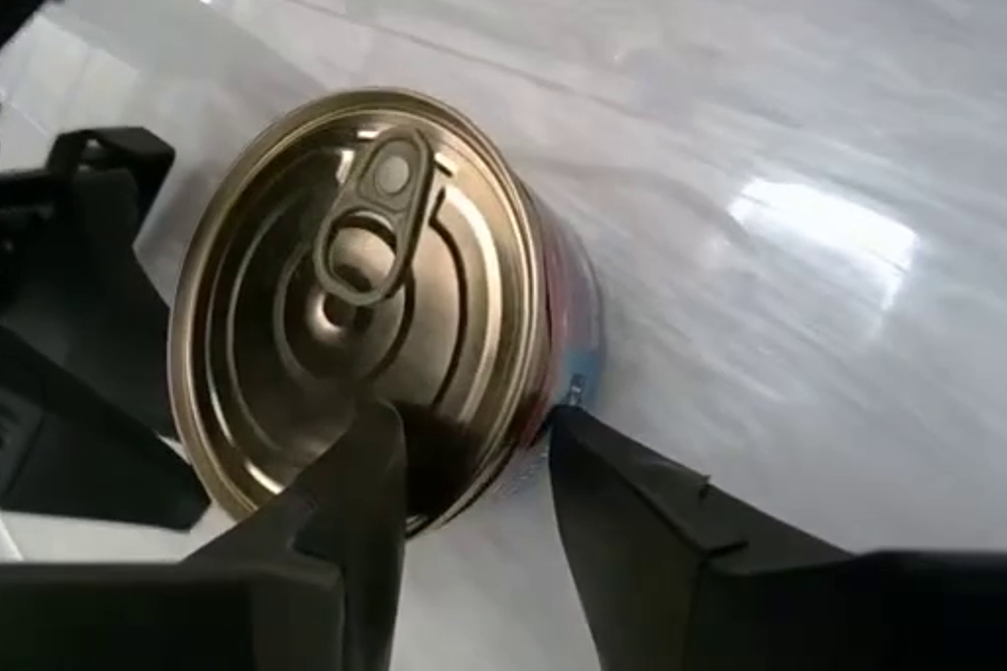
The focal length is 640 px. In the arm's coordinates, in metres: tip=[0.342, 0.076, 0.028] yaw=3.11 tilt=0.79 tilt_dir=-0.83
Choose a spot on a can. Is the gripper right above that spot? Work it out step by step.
Can: at (362, 299)
Spot straight below the gripper: (482, 430)
Offset right in the picture ≈ -0.017 m
Offset up in the picture ≈ 0.022 m
Picture right, in the arm's axes = (cos(yaw), sin(yaw)) = (cos(3.11), sin(3.11)) = (-1.000, 0.032)
Picture up, in the arm's axes = (-sin(yaw), cos(yaw)) = (-0.032, -1.000)
Move = offset right · picture right + offset up · picture up = -0.017 · (-1.000, 0.032) + 0.022 · (-0.032, -1.000) = (0.016, -0.023) m
New position = tip + move = (0.342, 0.076) + (0.016, -0.023) = (0.358, 0.053) m
Distance to move = √(0.016² + (-0.023)²) = 0.028 m
Lined up (within 0.02 m)? 0.028 ≥ 0.02, so no
